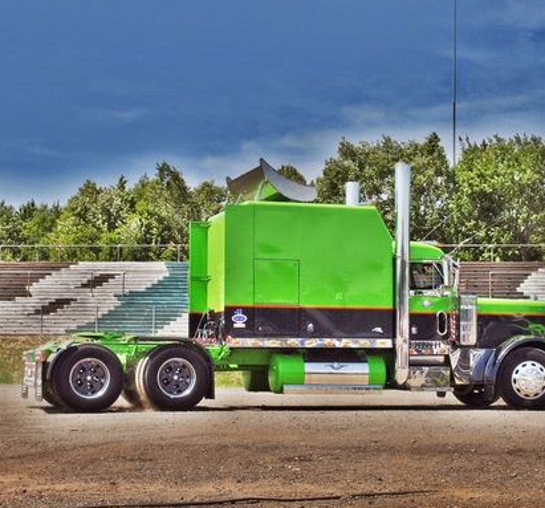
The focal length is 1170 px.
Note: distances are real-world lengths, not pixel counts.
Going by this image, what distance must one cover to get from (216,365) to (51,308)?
31.8 metres

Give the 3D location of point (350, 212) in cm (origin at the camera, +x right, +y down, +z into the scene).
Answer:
(155, -82, 2320)

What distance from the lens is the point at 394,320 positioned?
76.9 feet

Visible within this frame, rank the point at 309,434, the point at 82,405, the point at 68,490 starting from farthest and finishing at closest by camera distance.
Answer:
the point at 82,405 → the point at 309,434 → the point at 68,490

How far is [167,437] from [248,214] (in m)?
6.95

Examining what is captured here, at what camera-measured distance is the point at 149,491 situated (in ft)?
37.5

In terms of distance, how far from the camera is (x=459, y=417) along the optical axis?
21.3 metres

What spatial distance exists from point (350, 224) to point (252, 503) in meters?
12.8

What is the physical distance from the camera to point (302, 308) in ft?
75.4

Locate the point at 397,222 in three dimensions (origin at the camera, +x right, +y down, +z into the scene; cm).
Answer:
(251, -64, 2353)

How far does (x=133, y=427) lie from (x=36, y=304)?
121ft

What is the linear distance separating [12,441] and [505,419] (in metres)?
8.92

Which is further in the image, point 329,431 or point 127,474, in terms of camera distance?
point 329,431

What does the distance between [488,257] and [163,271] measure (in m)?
22.9

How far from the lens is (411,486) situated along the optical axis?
11.9m

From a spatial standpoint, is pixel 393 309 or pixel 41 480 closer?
pixel 41 480

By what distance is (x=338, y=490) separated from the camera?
1166 centimetres

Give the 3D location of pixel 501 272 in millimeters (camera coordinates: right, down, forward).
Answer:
(10985, 886, 56219)

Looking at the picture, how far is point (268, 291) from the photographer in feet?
74.7

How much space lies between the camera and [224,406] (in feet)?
77.7

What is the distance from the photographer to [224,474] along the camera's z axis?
12756 millimetres

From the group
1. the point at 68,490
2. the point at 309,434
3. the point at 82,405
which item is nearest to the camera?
the point at 68,490

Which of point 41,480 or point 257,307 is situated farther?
point 257,307
